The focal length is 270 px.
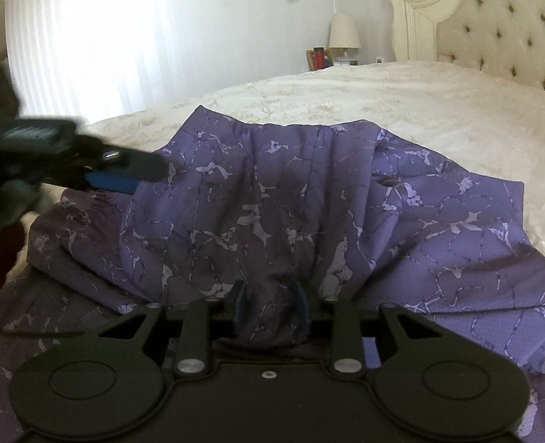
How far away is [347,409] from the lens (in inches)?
1.68

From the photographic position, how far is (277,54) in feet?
4.374

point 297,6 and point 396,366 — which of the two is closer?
point 396,366

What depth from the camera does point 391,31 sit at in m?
1.099

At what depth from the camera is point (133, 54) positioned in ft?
3.287

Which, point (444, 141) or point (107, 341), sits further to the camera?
point (444, 141)

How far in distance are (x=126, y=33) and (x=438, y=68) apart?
1401 mm

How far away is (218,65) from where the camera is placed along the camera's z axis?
123.3 cm

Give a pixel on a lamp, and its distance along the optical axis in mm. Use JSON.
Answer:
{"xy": [343, 32], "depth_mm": 1236}

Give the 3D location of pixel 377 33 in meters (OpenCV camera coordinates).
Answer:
(0.613, -1.110, 1.180)

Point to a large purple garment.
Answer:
(303,213)

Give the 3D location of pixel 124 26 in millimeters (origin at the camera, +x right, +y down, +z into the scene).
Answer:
(-734, -978, 895)

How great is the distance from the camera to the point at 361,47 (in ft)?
4.196

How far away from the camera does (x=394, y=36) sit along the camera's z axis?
1.049 metres

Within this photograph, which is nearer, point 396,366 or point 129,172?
point 396,366

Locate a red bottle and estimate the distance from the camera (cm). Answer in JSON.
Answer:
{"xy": [318, 56], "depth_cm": 129.5}

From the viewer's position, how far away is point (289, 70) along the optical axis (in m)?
1.417

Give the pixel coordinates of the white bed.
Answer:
(428,96)

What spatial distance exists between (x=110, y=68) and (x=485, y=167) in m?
1.486

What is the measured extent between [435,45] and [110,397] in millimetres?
1465

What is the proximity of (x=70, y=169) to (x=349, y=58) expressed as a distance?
1619mm
